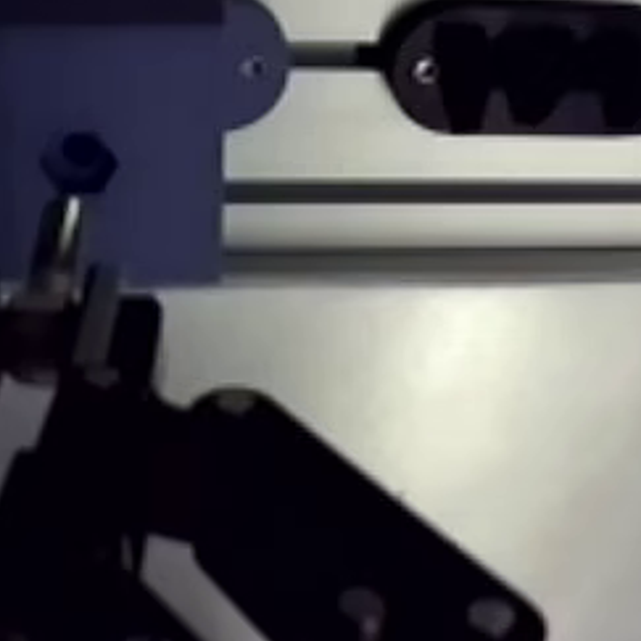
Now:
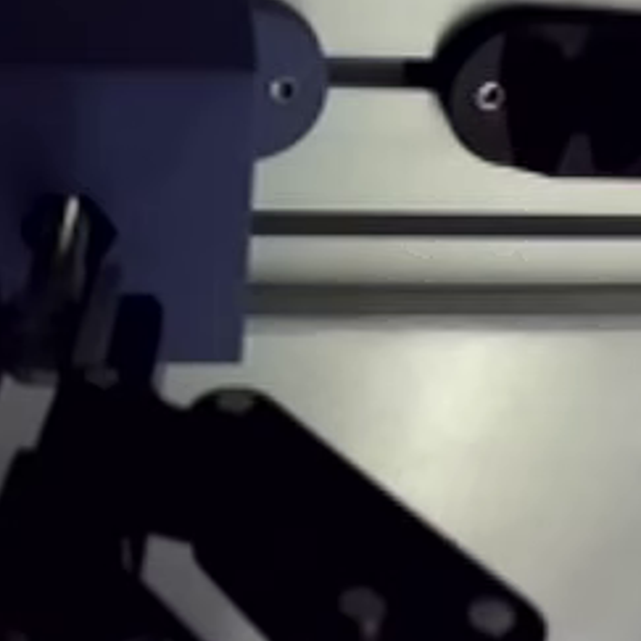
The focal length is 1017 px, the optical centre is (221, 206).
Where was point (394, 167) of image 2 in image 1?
[348, 139]
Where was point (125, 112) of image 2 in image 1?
[122, 62]
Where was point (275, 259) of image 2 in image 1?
[246, 226]
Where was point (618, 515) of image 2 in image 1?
[576, 472]
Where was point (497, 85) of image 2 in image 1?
[431, 62]
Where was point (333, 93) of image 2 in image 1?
[295, 74]
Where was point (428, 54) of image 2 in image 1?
[374, 38]
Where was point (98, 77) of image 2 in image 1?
[102, 35]
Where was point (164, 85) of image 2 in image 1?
[153, 40]
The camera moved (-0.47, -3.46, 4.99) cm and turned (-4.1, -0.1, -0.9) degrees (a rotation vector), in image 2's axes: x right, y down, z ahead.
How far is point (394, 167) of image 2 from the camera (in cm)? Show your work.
In image 1: (348, 139)
Lens distortion: small
Without the rotation = (348, 139) rotated by (4.1, 0.1, 0.9) degrees = (352, 67)
Disparity in y = 67 - 167 = -100 px
Pixels from centre = 67 - 206 = -139 px
Depth = (focal length * move down - pixels from centre * move ahead) / disparity = (1017 * (-3.46) - (-139) * 4.99) / (-100) = (-3518.82 - (-693.61)) / (-100) = -2825.21 / (-100) = 28.3 cm
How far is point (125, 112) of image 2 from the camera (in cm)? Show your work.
In image 1: (122, 62)
Lens distortion: small
Without the rotation = (122, 62) rotated by (4.1, 0.1, 0.9) degrees = (125, -15)
Disparity in y = -15 - 112 = -127 px
Pixels from centre = -15 - 206 = -221 px
Depth = (focal length * move down - pixels from centre * move ahead) / disparity = (1017 * (-3.46) - (-221) * 4.99) / (-127) = (-3518.82 - (-1102.79)) / (-127) = -2416.03 / (-127) = 19.0 cm
